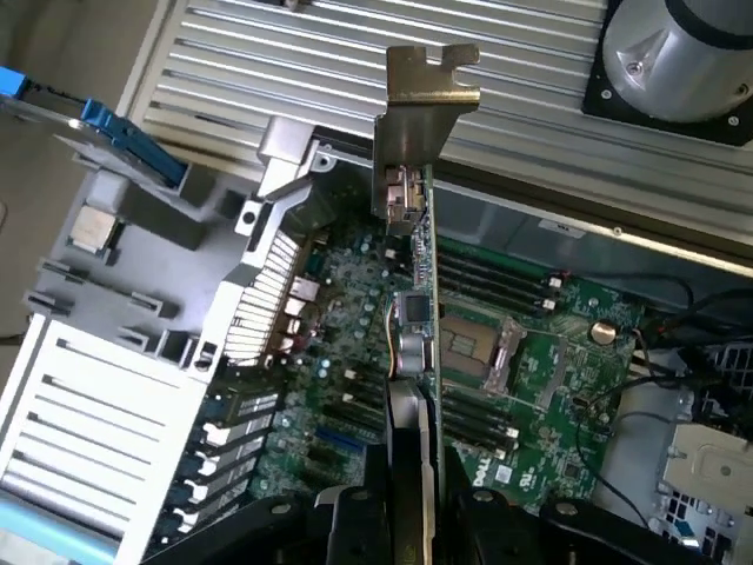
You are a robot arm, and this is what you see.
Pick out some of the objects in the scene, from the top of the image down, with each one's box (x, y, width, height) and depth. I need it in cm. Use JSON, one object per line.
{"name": "green motherboard", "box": [251, 218, 393, 294], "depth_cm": 41.3}
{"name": "black cable", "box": [572, 271, 123, 37], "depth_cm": 31.9}
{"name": "black cable", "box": [661, 288, 92, 45], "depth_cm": 34.8}
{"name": "black cable", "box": [645, 307, 104, 30], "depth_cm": 37.9}
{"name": "black cable", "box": [653, 332, 100, 18], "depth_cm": 38.9}

